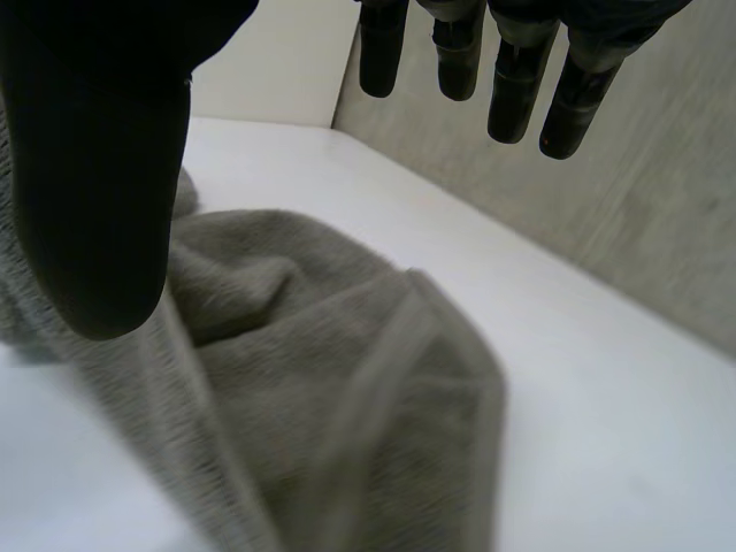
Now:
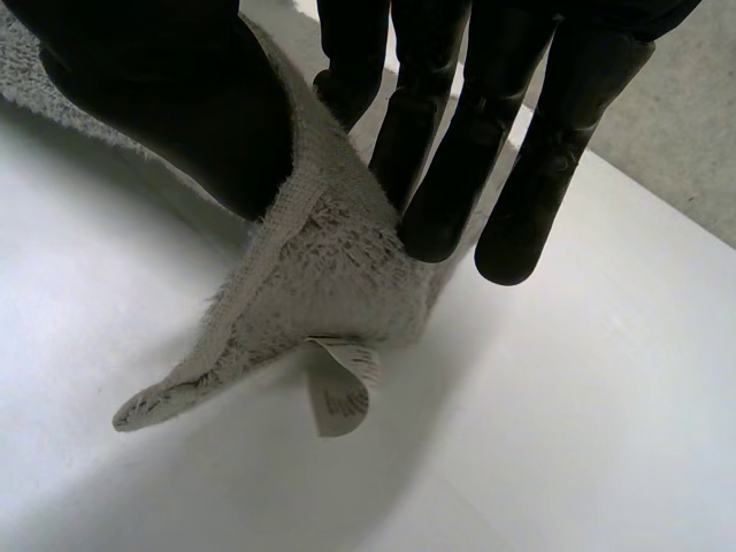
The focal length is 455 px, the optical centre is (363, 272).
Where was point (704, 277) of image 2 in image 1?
out of view
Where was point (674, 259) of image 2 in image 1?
out of view
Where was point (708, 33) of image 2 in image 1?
out of view
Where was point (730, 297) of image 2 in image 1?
out of view
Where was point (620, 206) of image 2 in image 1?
out of view
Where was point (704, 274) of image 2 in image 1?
out of view
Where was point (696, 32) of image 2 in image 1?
out of view
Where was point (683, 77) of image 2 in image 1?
out of view
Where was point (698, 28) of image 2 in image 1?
out of view
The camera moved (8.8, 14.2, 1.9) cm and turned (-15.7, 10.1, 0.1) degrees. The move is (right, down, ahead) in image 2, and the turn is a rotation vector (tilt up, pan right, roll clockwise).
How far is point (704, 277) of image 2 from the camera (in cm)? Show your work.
Same point in image 1: out of view, so can't triangulate
Estimated depth ≈ 40.8 cm
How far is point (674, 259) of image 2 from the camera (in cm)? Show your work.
Same point in image 1: out of view, so can't triangulate
Estimated depth ≈ 41.2 cm
